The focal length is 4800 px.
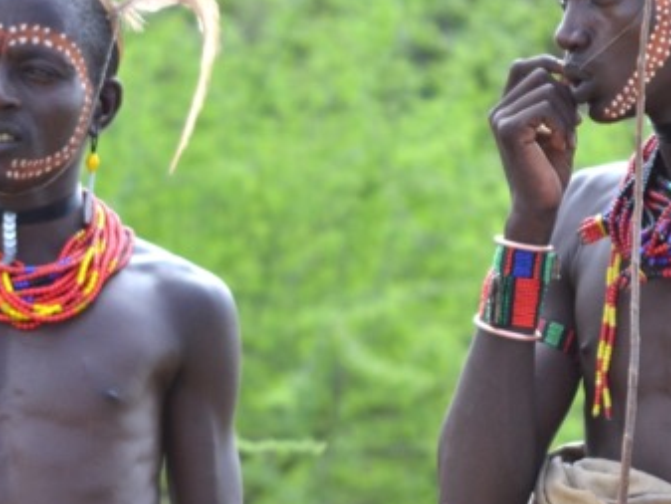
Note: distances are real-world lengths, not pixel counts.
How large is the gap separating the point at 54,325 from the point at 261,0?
9.15 m

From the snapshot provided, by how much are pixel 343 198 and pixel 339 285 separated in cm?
28

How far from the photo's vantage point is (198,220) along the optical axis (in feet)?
48.3

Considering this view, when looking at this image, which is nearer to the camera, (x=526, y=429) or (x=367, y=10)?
(x=526, y=429)

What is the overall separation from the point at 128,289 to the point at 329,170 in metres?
7.39

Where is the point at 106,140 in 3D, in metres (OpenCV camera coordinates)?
(-0.68, -0.33, 14.24)

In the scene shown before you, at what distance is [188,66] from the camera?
1536 centimetres

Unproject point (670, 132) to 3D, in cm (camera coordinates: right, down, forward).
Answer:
(50, -18, 723)

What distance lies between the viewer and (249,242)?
49.1 feet

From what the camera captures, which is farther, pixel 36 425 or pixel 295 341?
pixel 295 341

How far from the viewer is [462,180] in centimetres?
1527

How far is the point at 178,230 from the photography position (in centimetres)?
1453

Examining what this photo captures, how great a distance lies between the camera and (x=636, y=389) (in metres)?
6.72

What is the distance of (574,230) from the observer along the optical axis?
756 cm

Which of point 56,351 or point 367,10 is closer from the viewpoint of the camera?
point 56,351

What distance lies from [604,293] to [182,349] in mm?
791

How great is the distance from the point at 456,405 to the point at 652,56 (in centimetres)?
62

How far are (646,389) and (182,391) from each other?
96 cm

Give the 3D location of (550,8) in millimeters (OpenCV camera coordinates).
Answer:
(791, -894, 17654)

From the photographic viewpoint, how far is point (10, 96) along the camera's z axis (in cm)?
761

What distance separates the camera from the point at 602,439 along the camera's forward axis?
23.7 ft
